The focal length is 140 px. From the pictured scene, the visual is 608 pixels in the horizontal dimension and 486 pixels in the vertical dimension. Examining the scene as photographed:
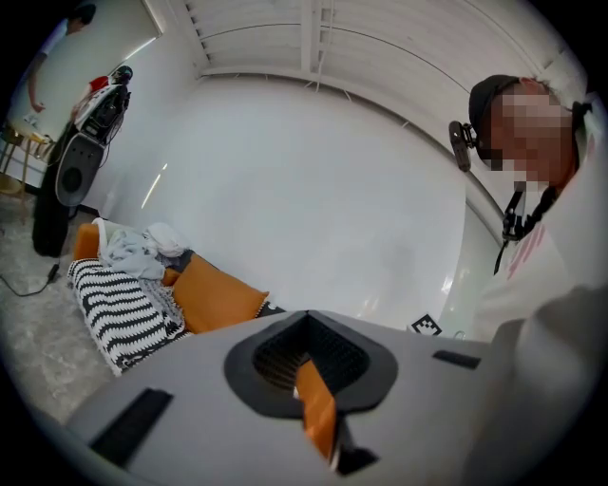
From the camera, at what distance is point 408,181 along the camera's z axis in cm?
102.1

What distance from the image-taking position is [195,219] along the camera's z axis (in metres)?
0.932

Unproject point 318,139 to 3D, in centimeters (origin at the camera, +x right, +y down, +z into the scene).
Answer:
(10.5, -85.5, 105.3)

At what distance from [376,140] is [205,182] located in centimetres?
152.4

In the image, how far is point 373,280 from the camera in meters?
0.898

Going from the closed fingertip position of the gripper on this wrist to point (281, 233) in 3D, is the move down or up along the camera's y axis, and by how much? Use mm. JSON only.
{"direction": "up", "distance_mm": 105}

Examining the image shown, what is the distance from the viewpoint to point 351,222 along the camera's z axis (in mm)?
957

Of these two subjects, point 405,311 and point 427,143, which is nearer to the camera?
point 405,311

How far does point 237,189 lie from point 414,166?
153.9cm

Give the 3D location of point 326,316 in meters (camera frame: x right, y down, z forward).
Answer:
(0.015, 0.055, 0.097)

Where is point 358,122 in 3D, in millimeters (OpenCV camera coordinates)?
(498, -1124, 1093)

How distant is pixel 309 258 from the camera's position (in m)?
0.913

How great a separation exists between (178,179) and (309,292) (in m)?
1.470

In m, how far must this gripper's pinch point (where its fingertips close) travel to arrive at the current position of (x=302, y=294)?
0.818

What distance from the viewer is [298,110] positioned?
1099 millimetres

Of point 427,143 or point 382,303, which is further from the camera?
point 427,143

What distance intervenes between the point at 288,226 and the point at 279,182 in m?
0.337

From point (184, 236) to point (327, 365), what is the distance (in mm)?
1262

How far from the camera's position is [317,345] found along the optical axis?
9.1 centimetres

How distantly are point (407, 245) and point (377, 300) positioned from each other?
462 mm

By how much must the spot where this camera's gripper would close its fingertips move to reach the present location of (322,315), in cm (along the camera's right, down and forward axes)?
(0.4, 0.2, -1.2)

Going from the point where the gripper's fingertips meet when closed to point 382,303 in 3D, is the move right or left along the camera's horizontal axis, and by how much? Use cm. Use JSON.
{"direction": "right", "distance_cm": 51.4}

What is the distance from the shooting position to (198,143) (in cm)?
103.7

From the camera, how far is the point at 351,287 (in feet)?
2.913

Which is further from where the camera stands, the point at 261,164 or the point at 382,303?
the point at 261,164
